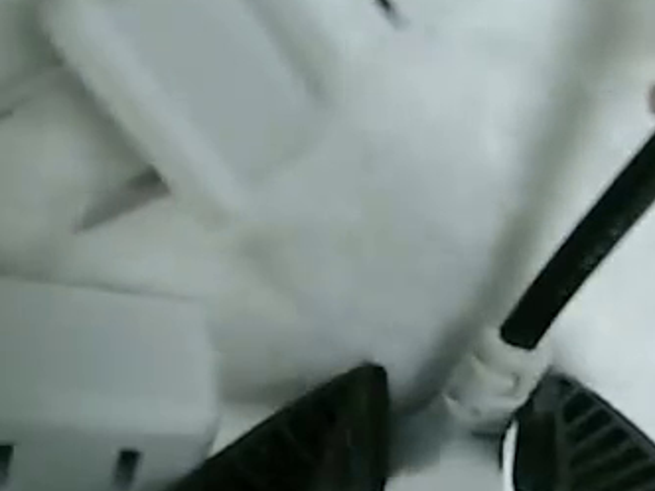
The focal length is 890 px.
For point (x=231, y=105) and point (x=395, y=369), which is farther from the camera?
A. point (x=395, y=369)
B. point (x=231, y=105)
A
Give me the depth of point (x=600, y=284).
A. 16 cm
B. 11 cm
C. 23 cm
B
How much distance separates the camera from point (x=381, y=233)?
A. 19 cm
B. 11 cm
C. 32 cm
B
What distance is point (x=12, y=326) from the camera at?
A. 21 cm
B. 42 cm
C. 5 cm
D. 10 cm
D
